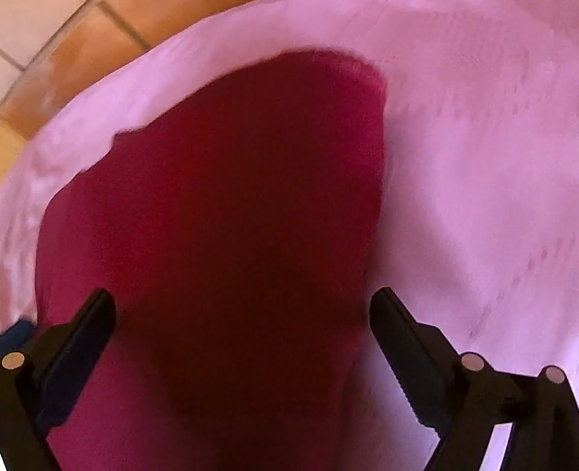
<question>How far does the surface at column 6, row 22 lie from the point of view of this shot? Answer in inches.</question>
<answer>16.1 in</answer>
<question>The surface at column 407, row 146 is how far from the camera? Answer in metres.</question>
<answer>0.165 m</answer>
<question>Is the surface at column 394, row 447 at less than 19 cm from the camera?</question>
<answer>yep</answer>
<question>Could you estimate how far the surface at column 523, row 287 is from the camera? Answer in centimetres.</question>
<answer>11.1 cm</answer>
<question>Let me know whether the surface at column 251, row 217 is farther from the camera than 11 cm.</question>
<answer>yep</answer>
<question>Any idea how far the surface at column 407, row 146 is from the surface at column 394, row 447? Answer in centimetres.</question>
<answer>14.0 cm</answer>
